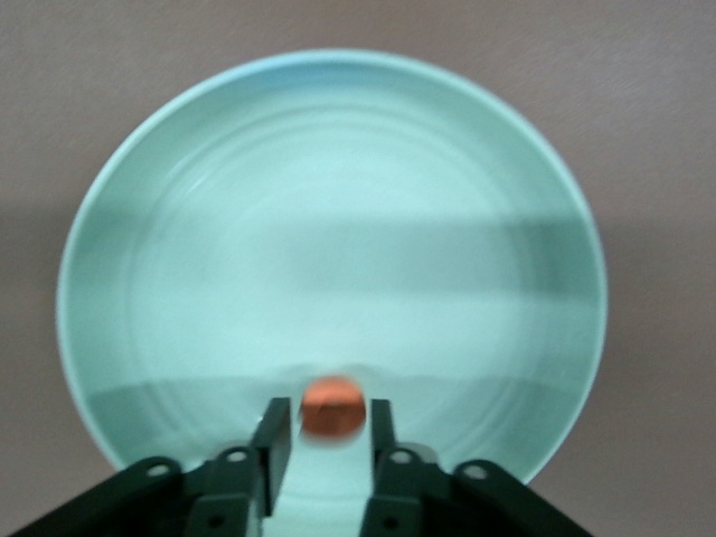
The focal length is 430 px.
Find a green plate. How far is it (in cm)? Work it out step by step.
Location: (336, 224)
Endpoints: (63, 371), (590, 211)
Span in the image = √((590 - 63)² + (371 - 211)²) = 551 px
Physical span ≈ 19.4 cm
Distance from the camera = focal length · physical span / span in the image = 430 · 19.4 / 551 = 15.1 cm
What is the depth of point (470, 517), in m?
0.102
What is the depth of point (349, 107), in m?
0.151
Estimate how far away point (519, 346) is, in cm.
18.2
